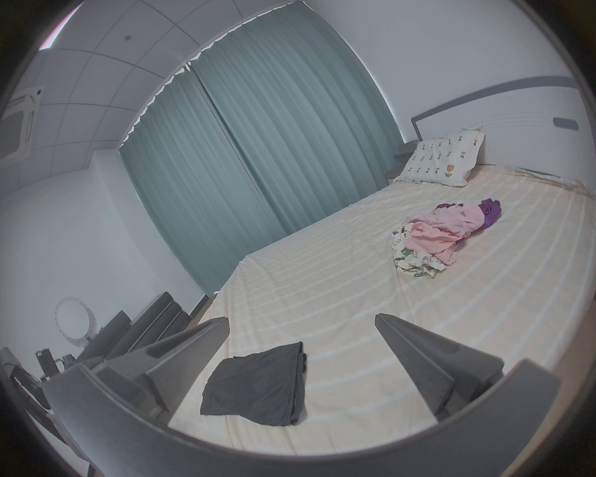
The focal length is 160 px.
Does the point at (197, 116) fall at a range of less than 10 ft from the camera?
=> yes
Does the point at (262, 197) fall at a range of less than 8.2 ft from the camera?
=> yes
Does the point at (404, 269) fall at a range of less than 2 ft from the camera?
=> yes
Does the point at (206, 131) fall at a range of less than 10 ft from the camera?
=> yes
Does the point at (412, 151) fall at a range of less than 2 ft from the camera?
=> no
Does the point at (371, 173) fall at a range of less than 10 ft from the camera?
=> yes
